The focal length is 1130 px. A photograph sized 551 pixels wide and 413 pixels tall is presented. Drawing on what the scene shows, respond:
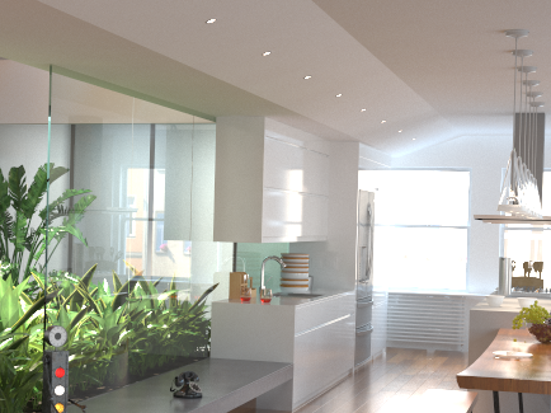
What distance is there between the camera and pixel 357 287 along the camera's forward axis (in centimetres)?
1115

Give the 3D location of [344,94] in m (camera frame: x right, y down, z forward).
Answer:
(0.50, -0.82, 8.33)

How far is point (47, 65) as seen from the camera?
6.10 meters

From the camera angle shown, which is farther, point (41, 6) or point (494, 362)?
point (494, 362)

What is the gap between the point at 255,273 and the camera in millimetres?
10113

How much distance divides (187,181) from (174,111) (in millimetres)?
574

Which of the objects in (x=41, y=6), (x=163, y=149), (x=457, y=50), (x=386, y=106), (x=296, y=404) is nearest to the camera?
(x=41, y=6)

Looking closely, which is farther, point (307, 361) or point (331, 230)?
point (331, 230)

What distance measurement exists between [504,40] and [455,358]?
21.4ft

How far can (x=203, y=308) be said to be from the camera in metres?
8.67

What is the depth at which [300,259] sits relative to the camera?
34.2ft

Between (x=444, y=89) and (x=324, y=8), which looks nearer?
(x=324, y=8)

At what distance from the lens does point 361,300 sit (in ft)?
37.1

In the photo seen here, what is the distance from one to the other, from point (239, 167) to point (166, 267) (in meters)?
1.29

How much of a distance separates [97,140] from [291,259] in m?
4.07

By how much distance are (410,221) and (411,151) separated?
35.2 inches

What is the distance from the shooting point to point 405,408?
8.99 m

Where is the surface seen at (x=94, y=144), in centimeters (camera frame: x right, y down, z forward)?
(-107, -37, 660)

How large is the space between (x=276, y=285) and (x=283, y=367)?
252 cm

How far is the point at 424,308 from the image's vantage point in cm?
1350

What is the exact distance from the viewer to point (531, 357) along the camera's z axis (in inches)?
259

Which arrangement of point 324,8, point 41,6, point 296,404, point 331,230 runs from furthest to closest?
point 331,230
point 296,404
point 324,8
point 41,6

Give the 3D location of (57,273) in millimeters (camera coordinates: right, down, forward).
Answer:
(-1202, 371, 6142)
